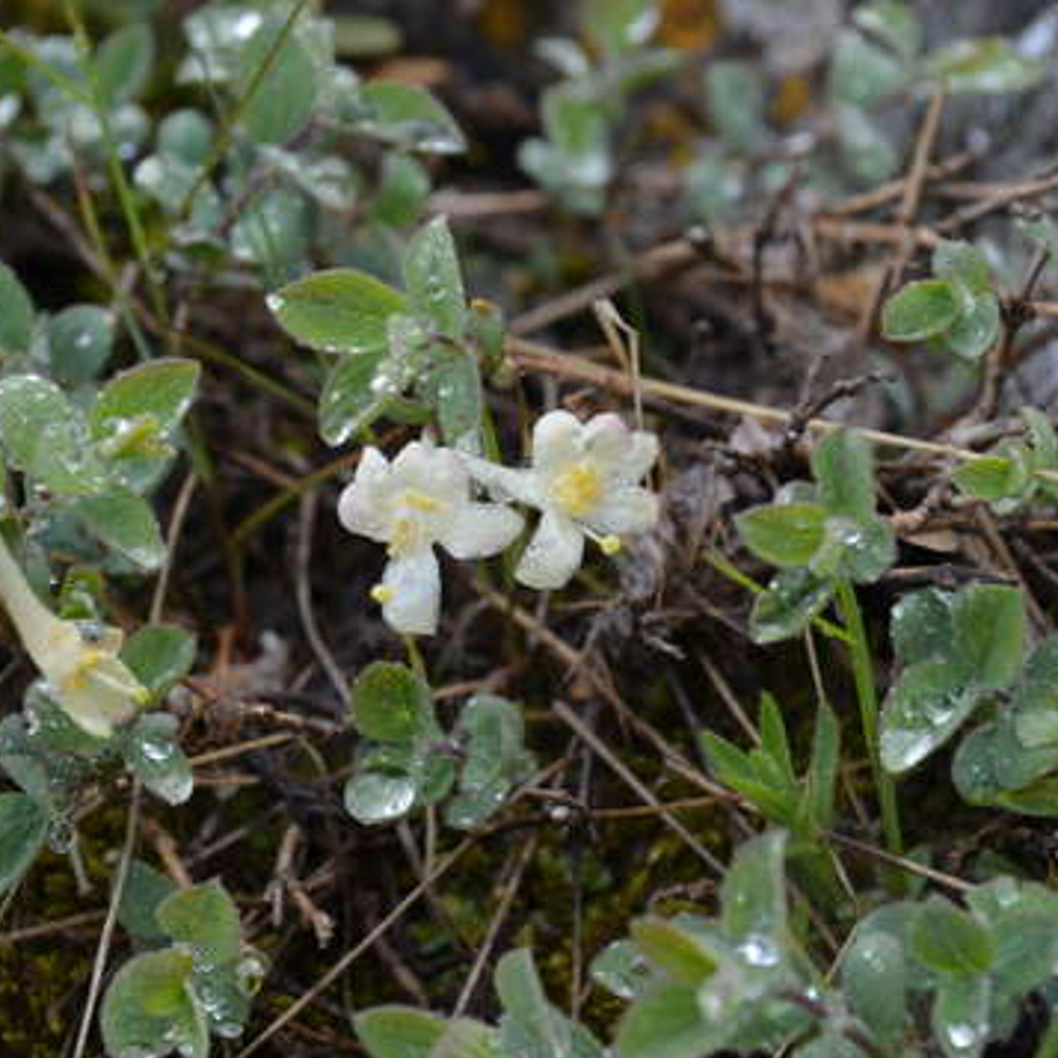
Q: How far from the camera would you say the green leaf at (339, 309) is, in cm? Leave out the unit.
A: 26.5
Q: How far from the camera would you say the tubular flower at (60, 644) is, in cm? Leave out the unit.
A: 24.0
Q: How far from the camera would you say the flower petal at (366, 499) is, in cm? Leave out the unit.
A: 25.1
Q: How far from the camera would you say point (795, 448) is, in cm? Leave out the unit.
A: 28.8
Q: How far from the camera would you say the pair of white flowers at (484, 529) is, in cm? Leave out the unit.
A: 25.1
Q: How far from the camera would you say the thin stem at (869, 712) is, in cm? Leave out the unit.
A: 26.0
